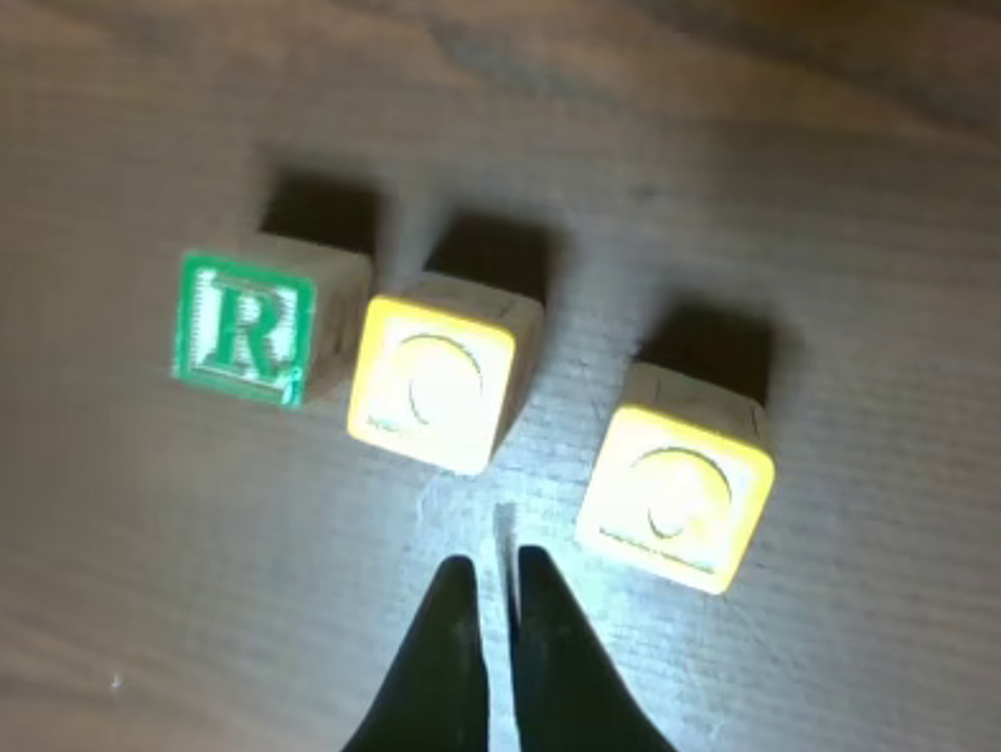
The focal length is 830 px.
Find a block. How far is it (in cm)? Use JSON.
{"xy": [679, 483], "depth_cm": 14.8}
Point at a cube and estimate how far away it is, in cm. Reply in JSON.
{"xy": [273, 298], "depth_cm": 16.2}
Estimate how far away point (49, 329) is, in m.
0.215
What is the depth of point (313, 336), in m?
0.163
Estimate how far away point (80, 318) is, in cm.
21.2
